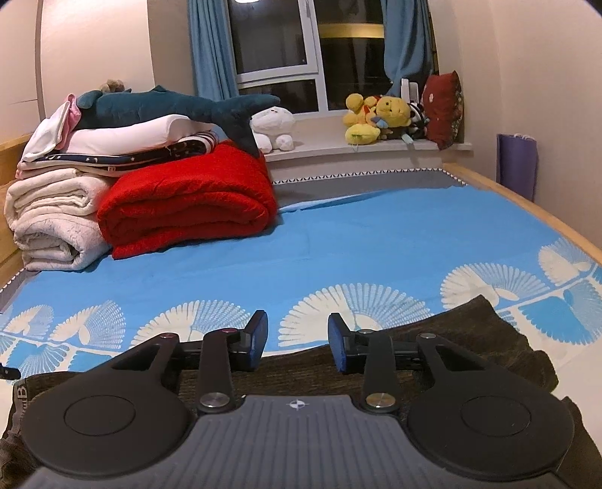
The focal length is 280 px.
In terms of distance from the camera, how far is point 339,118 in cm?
183.6

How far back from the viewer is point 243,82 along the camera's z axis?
1944 mm

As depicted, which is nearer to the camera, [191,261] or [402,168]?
[191,261]

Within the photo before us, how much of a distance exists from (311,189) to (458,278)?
782 mm

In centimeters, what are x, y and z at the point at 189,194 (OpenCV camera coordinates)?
(-32.7, -17.1, 77.3)

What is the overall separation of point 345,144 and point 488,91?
0.835 meters

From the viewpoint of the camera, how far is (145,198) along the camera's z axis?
75.7 cm

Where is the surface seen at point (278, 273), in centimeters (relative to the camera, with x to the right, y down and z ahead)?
(-5.5, 4.9, 68.5)

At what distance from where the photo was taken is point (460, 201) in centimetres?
90.7

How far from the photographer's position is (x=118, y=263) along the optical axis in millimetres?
842

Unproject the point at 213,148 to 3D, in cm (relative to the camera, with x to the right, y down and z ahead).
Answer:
(-30.2, -36.1, 90.8)

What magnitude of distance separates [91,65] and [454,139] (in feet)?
6.671

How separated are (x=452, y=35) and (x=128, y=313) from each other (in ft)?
5.955

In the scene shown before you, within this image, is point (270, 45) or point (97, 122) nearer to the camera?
point (97, 122)

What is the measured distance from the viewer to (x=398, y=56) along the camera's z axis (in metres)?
1.466

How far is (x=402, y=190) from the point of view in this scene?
3.489ft

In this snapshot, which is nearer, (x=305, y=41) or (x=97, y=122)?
(x=97, y=122)

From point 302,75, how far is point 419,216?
167.9 cm

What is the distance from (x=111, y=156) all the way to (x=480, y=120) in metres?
1.648

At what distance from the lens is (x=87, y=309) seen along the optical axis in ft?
2.038

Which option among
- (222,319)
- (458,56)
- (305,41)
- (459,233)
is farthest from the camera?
(305,41)

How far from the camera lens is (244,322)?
0.542 m

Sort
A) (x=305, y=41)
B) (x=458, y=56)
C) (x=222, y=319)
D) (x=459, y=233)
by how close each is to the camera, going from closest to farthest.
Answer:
(x=222, y=319) → (x=459, y=233) → (x=458, y=56) → (x=305, y=41)
